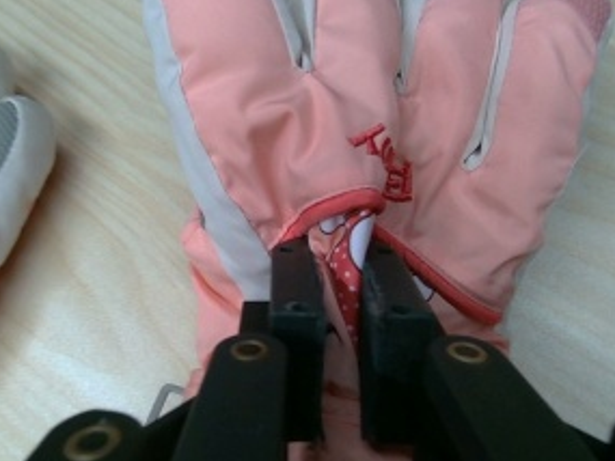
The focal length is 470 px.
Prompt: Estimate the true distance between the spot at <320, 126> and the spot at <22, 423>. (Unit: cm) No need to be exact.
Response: About 12 centimetres

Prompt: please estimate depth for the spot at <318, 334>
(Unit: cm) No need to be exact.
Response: About 7 centimetres

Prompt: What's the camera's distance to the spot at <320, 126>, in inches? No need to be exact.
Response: About 4 inches

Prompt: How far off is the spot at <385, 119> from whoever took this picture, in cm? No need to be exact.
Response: About 11 centimetres

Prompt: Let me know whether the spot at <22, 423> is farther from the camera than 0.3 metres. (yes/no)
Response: No

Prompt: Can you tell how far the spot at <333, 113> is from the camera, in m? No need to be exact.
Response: About 0.10 metres

